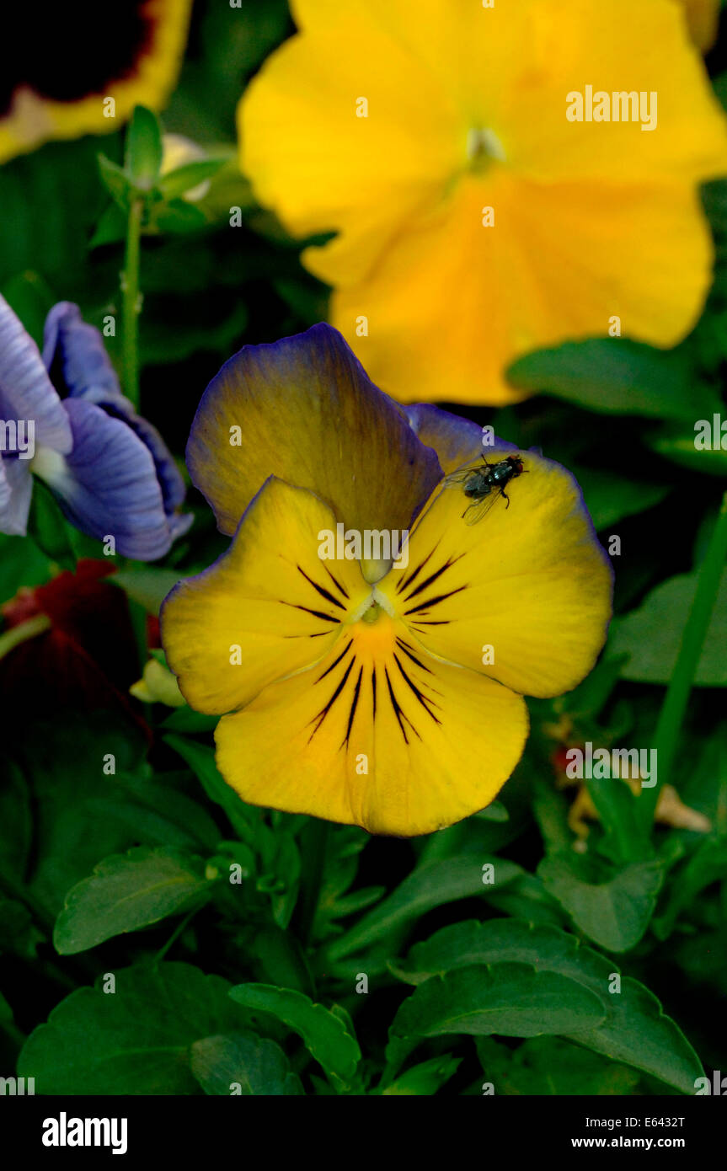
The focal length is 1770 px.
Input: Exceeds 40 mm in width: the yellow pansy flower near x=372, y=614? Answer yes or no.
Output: Yes
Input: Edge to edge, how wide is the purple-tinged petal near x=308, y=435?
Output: 26 mm
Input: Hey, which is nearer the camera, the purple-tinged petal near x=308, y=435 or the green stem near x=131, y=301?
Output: The purple-tinged petal
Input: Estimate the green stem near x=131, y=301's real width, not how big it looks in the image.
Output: 2 mm
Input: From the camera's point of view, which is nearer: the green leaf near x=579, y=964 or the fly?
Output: The fly
